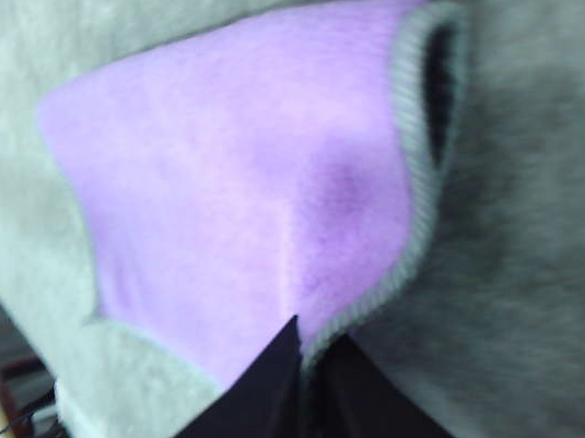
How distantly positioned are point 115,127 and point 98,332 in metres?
0.184

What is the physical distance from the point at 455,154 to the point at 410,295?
0.036 m

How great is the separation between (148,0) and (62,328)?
0.310 m

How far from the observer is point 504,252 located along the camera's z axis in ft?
0.317

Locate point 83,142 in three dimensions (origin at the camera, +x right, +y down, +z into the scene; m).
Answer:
(-0.095, -0.035, 0.230)

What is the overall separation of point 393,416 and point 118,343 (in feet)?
0.859

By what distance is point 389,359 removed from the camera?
0.126 metres

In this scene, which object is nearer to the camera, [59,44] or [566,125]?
[566,125]

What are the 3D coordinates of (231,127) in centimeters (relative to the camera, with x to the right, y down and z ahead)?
(-1.7, -2.6, 14.2)

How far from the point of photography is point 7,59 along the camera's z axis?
427 millimetres

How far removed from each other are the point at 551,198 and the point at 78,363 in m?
0.392

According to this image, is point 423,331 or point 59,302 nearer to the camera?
point 423,331

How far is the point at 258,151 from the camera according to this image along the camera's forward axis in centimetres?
13.6

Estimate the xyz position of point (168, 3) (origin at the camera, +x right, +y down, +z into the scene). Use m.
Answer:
(-0.046, -0.081, 0.187)

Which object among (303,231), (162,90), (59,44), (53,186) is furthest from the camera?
(53,186)

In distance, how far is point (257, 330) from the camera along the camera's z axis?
0.540 ft

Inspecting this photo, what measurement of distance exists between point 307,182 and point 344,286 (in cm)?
2.8

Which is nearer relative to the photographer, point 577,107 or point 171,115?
point 577,107

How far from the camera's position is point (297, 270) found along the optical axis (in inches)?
5.14

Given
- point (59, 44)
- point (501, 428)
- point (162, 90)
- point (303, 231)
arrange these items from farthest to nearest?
point (59, 44) > point (162, 90) > point (303, 231) > point (501, 428)

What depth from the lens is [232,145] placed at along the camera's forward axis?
145 millimetres

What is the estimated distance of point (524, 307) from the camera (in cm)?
9.5

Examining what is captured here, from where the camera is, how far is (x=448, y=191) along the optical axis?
4.10 inches
